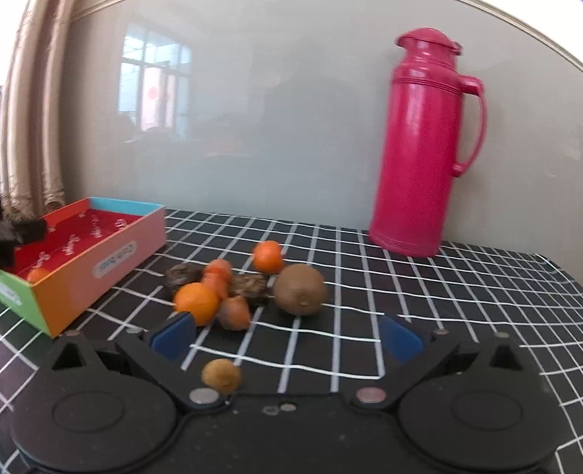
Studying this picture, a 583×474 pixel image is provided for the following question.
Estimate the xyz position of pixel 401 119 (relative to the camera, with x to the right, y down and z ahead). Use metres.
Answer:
(0.176, -0.190, 0.403)

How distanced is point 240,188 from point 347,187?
8.47 inches

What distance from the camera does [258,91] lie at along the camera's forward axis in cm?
50.1

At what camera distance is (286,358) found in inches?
8.79

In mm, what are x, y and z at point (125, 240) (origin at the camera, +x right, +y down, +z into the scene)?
(-196, 2, 294)

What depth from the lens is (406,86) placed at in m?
0.378

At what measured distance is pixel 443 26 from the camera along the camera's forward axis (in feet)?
1.298

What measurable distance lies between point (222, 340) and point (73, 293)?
0.519ft

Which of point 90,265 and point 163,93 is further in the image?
point 163,93

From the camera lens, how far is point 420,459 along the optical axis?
35mm

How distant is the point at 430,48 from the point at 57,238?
0.666m

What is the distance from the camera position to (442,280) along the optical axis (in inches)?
14.57

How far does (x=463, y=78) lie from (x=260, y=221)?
0.445 m

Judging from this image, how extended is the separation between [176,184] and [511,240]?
787 millimetres

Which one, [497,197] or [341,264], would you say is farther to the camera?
[497,197]

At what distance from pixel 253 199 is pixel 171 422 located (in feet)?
1.795

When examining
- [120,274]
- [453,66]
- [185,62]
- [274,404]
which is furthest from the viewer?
[185,62]

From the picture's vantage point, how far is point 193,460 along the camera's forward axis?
0.116ft

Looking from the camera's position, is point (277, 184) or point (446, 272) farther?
point (277, 184)

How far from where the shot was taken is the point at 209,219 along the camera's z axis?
0.515 meters

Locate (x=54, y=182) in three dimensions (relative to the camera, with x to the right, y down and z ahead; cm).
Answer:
(-62.1, -15.2, 54.0)

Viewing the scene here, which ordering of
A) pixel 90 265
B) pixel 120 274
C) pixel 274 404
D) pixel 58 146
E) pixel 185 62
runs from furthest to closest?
pixel 58 146
pixel 185 62
pixel 120 274
pixel 90 265
pixel 274 404

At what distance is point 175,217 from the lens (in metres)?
0.509
